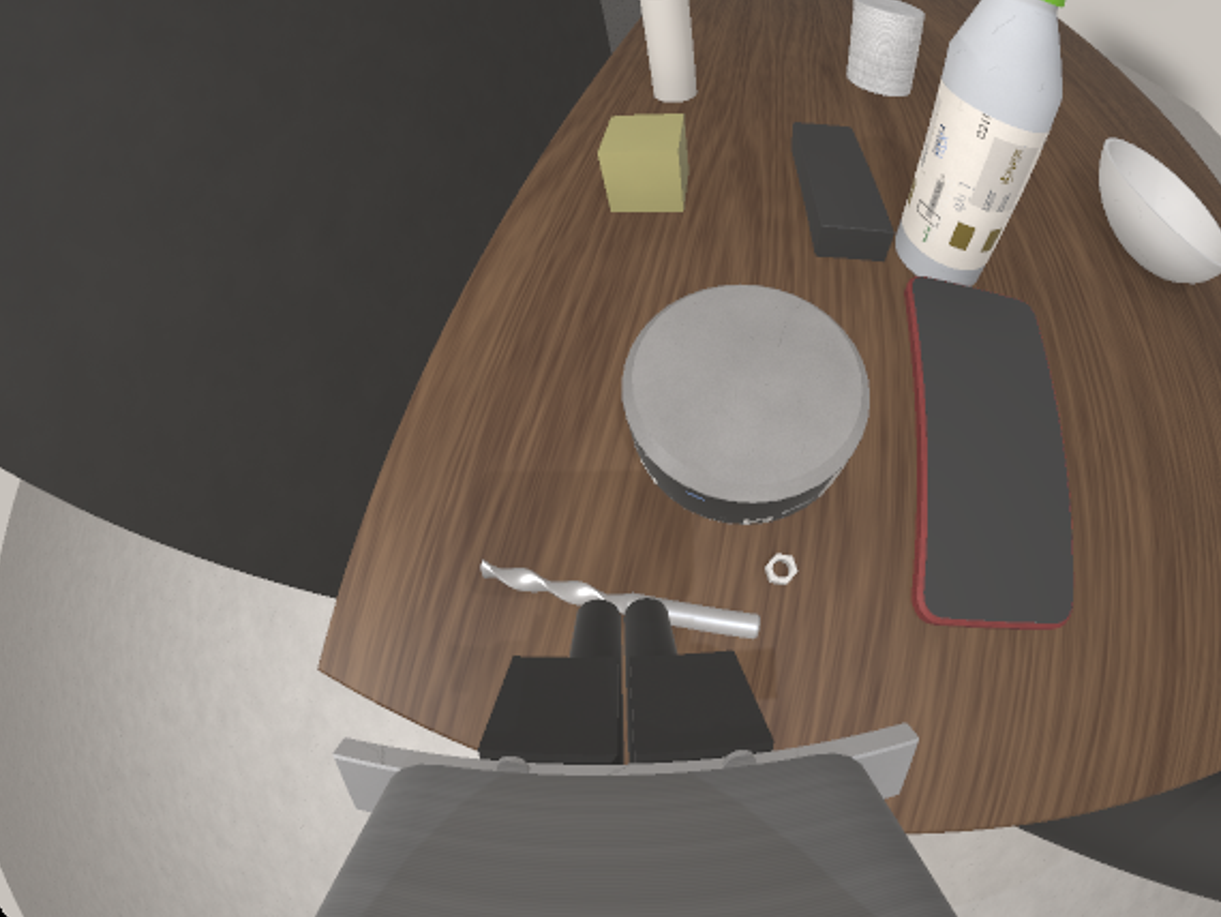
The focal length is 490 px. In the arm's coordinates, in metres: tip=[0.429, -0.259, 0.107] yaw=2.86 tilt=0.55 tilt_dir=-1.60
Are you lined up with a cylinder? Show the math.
Cylinder: pixel (669, 43)
Spot straight below the gripper: (633, 620)
Offset right in the picture ~ 0.043 m
Offset up in the picture ~ 0.337 m
Picture right, in the arm's axes = (cos(yaw), sin(yaw)) = (cos(2.86), sin(2.86)) = (-0.961, 0.278)
Picture up, in the arm's axes = (-sin(yaw), cos(yaw)) = (-0.278, -0.961)
Move = offset right * picture right + offset up * picture up = 0.043 * (-0.961, 0.278) + 0.337 * (-0.278, -0.961) = (-0.135, -0.312) m
Target = tip + move = (0.429, -0.259) + (-0.135, -0.312) = (0.294, -0.571) m
Distance to move = sqrt((-0.135)**2 + (-0.312)**2) = 0.340 m
Lined up (within 0.02 m)? 0.340 >= 0.02, so no
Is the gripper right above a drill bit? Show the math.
Drill bit: pixel (677, 609)
Spot straight below the gripper: (633, 620)
Offset right in the picture ~ 0.015 m
Offset up in the picture ~ 0.002 m
Picture right, in the arm's axes = (cos(yaw), sin(yaw)) = (cos(2.86), sin(2.86)) = (-0.961, 0.278)
Picture up, in the arm's axes = (-sin(yaw), cos(yaw)) = (-0.278, -0.961)
Move = offset right * picture right + offset up * picture up = 0.015 * (-0.961, 0.278) + 0.002 * (-0.278, -0.961) = (-0.015, 0.002) m
Target = tip + move = (0.429, -0.259) + (-0.015, 0.002) = (0.414, -0.257) m
Distance to move = sqrt((-0.015)**2 + 0.002**2) = 0.015 m
Lined up (within 0.02 m)? 0.015 < 0.02, so yes
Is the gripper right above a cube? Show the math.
Cube: pixel (645, 163)
Spot straight below the gripper: (633, 620)
Offset right in the picture ~ 0.017 m
Offset up in the picture ~ 0.204 m
Picture right, in the arm's axes = (cos(yaw), sin(yaw)) = (cos(2.86), sin(2.86)) = (-0.961, 0.278)
Picture up, in the arm's axes = (-sin(yaw), cos(yaw)) = (-0.278, -0.961)
Move = offset right * picture right + offset up * picture up = 0.017 * (-0.961, 0.278) + 0.204 * (-0.278, -0.961) = (-0.073, -0.191) m
Target = tip + move = (0.429, -0.259) + (-0.073, -0.191) = (0.356, -0.450) m
Distance to move = sqrt((-0.073)**2 + (-0.191)**2) = 0.204 m
Lined up (within 0.02 m)? 0.204 >= 0.02, so no
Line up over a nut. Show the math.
Nut: pixel (791, 568)
Spot straight below the gripper: (633, 620)
Offset right in the picture ~ 0.054 m
Offset up in the picture ~ 0.014 m
Picture right, in the arm's axes = (cos(yaw), sin(yaw)) = (cos(2.86), sin(2.86)) = (-0.961, 0.278)
Picture up, in the arm's axes = (-sin(yaw), cos(yaw)) = (-0.278, -0.961)
Move = offset right * picture right + offset up * picture up = 0.054 * (-0.961, 0.278) + 0.014 * (-0.278, -0.961) = (-0.056, 0.002) m
Target = tip + move = (0.429, -0.259) + (-0.056, 0.002) = (0.373, -0.257) m
Distance to move = sqrt((-0.056)**2 + 0.002**2) = 0.056 m
Already lined up (within 0.02 m)? 0.056 >= 0.02, so no
